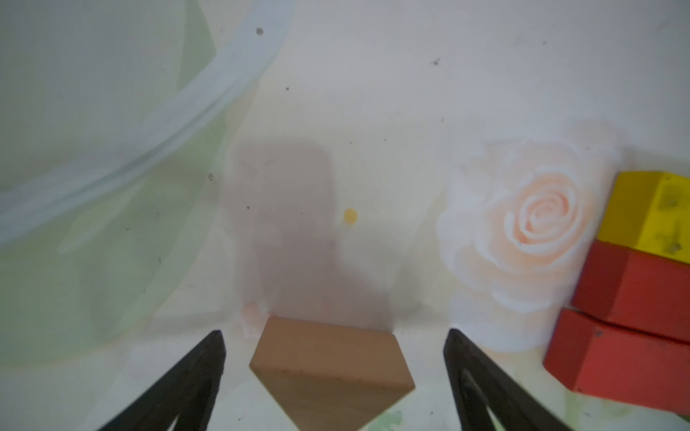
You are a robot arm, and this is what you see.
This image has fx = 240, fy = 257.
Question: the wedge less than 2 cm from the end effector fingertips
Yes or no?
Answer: yes

